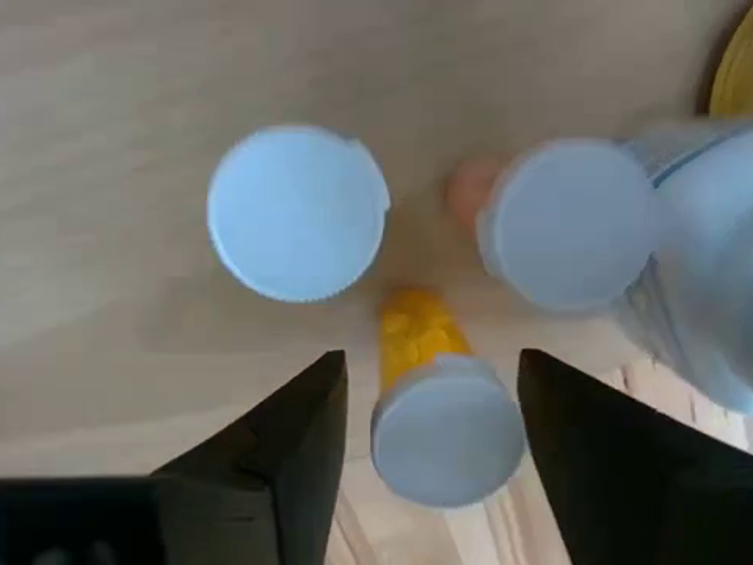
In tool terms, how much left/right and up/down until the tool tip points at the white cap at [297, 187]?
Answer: 2.4 cm to the left and 4.3 cm up
